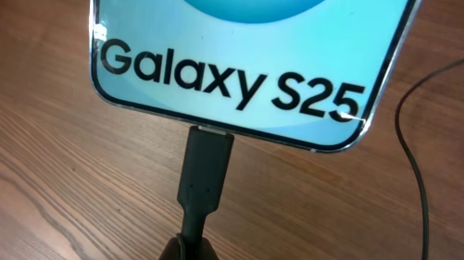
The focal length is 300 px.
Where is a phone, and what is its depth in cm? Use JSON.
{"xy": [251, 55], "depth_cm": 6.9}
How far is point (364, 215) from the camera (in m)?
0.350
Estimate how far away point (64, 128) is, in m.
0.497
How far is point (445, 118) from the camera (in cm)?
35.3
